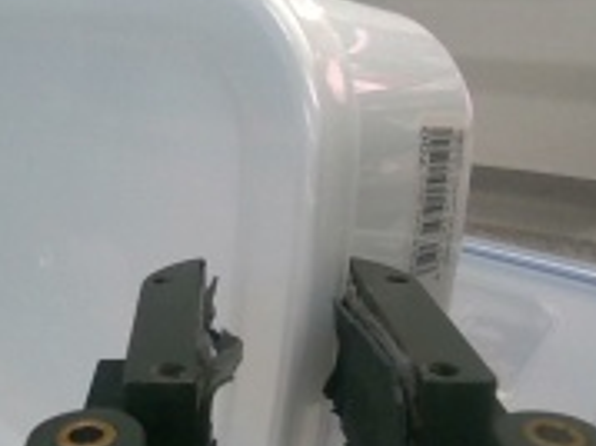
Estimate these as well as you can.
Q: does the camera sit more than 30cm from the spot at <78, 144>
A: no
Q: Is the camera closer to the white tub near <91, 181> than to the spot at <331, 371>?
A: no
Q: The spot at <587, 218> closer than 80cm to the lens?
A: no
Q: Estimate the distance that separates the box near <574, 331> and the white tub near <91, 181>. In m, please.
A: 0.134m
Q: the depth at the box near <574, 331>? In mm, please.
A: 203mm
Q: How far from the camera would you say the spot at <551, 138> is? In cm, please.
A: 169.2cm
